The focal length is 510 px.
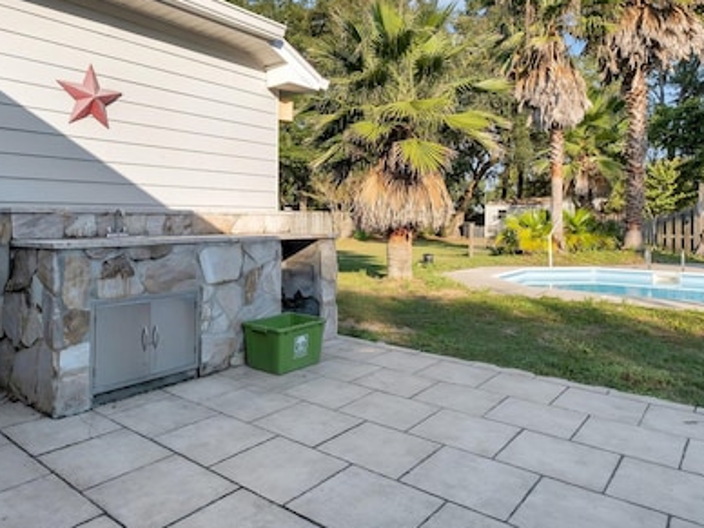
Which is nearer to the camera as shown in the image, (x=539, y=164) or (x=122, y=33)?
(x=122, y=33)

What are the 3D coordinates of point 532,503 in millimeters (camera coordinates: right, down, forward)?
(810, 1073, 2474)

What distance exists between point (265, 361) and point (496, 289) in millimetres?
5825

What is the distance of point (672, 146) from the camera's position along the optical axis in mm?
21057

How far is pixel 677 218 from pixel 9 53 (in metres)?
16.7

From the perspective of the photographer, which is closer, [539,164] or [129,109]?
[129,109]

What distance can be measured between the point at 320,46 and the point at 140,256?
6.68 m

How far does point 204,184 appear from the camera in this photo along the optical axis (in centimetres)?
515

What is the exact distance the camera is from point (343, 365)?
4600 millimetres

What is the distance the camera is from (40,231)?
381 centimetres

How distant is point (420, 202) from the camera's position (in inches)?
351

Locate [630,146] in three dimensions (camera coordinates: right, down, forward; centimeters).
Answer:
(765, -331, 1424)

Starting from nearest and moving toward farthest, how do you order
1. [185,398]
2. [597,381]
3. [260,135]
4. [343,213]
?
1. [185,398]
2. [597,381]
3. [260,135]
4. [343,213]

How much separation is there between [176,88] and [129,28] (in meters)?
0.67

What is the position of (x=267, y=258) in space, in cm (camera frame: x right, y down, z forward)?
(-79, -6, 467)

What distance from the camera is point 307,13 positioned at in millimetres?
21785

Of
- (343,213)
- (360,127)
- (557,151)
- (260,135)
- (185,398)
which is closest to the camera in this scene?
(185,398)

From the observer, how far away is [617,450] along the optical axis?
10.0 feet

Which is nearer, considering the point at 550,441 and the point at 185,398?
the point at 550,441

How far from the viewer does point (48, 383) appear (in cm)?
325

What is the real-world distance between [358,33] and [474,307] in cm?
492

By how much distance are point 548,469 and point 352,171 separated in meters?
7.08

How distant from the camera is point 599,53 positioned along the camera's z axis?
13.6 m
